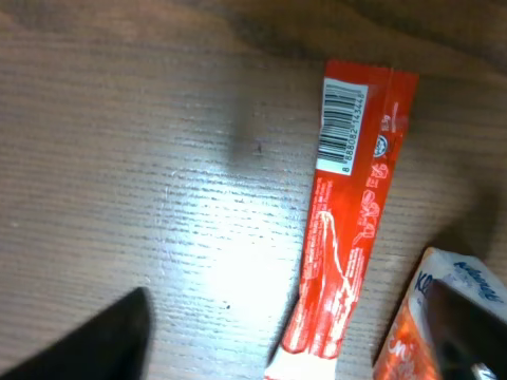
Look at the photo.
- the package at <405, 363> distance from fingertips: 73 millimeters.
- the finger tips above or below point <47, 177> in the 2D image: Below.
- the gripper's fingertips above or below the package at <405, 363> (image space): Above.
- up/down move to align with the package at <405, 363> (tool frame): Down: 49 millimeters.
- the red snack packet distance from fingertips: 80 millimeters.
